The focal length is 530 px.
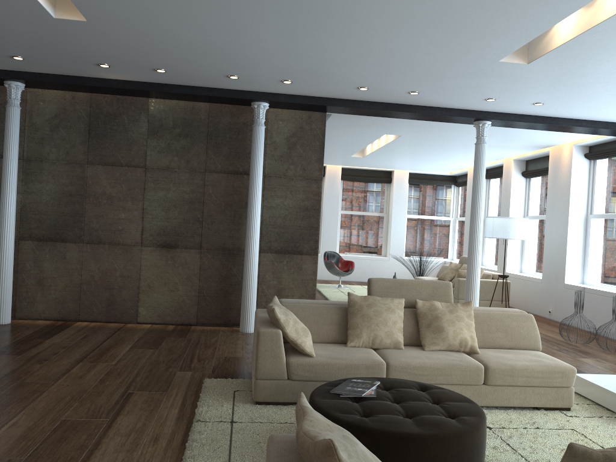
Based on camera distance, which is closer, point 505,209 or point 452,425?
point 452,425

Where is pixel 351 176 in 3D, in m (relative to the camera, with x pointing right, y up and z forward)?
(1.16, 1.45, 14.21)

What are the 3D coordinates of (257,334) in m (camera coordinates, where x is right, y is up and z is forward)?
(-0.38, -0.77, 3.99)

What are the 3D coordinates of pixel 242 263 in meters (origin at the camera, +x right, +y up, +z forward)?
(-0.86, -0.42, 6.99)

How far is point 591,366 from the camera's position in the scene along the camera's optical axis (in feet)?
19.6

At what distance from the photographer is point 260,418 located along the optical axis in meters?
3.70

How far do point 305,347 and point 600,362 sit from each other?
13.3ft

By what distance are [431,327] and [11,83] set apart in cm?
553

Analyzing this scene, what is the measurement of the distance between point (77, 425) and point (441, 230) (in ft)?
40.7

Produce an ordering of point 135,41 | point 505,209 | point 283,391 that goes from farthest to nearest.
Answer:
point 505,209 → point 135,41 → point 283,391

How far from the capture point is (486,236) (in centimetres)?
918

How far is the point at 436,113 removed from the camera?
22.4 ft

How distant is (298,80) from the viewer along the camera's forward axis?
5.97m

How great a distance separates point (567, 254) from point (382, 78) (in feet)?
17.2

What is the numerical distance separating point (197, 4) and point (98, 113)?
10.8 feet

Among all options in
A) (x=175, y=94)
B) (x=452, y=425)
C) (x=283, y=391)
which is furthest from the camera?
(x=175, y=94)

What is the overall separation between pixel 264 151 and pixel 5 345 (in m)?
3.69

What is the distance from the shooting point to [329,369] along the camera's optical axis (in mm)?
4020

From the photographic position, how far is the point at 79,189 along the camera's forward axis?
6742 mm

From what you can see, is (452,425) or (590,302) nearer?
(452,425)

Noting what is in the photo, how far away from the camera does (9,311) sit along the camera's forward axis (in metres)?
6.45

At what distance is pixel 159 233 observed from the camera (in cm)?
686

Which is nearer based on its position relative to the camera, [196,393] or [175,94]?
[196,393]
